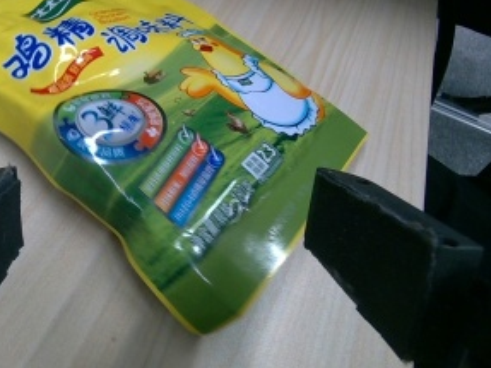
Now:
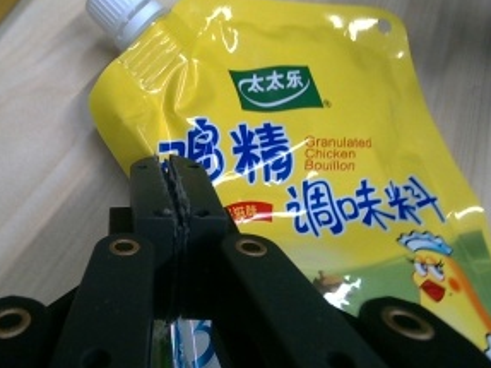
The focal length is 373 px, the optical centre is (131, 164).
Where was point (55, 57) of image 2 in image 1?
out of view
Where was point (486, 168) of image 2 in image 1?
[309, 25]
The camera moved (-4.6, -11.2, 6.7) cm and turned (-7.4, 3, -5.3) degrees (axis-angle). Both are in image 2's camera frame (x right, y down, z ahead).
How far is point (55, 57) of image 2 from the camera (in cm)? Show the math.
Match in image 1: out of view, so can't triangulate
Depth: about 14.2 cm
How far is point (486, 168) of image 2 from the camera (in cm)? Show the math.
Match in image 1: (309, 25)
Lens distortion: small
Corrected for the turn = (309, 25) rotated by (7.4, -3, 5.3) degrees = (309, -11)
Disparity in y = -11 - 168 = -179 px
Pixels from centre = -11 - 164 = -175 px
Depth = (focal length * move down - pixels from centre * move ahead) / disparity = (373 * (-11.2) - (-175) * 6.7) / (-179) = (-4177.6 - (-1172.5)) / (-179) = -3005.1 / (-179) = 16.8 cm
